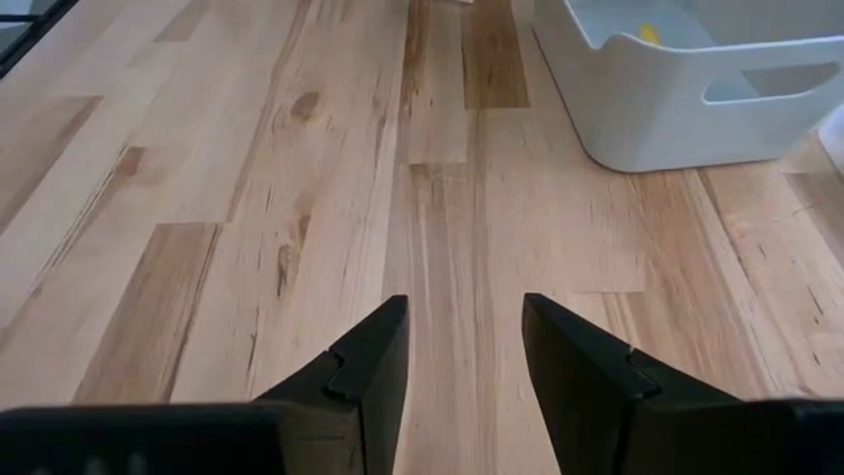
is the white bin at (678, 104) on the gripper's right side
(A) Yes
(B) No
(A)
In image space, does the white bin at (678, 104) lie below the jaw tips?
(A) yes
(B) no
(B)
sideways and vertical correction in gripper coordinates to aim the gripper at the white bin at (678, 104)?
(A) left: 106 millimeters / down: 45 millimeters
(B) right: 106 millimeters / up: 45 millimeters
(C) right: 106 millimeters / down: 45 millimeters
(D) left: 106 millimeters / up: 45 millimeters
(B)
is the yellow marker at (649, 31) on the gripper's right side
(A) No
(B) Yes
(B)
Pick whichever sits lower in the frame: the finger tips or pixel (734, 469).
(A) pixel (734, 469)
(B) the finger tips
(A)
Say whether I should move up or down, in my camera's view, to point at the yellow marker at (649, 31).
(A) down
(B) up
(B)
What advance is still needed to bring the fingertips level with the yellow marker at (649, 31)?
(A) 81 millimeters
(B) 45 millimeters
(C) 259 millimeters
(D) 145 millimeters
(C)
